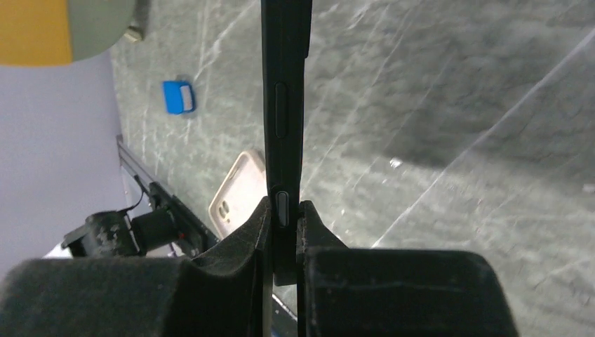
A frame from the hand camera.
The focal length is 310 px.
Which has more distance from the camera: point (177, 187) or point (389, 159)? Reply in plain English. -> Point (177, 187) is further away.
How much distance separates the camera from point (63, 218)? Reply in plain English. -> 68.6 centimeters from the camera.
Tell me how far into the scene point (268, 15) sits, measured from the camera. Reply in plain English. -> It's roughly 7.5 centimeters from the lens.
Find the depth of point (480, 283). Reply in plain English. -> About 3.2 centimeters.
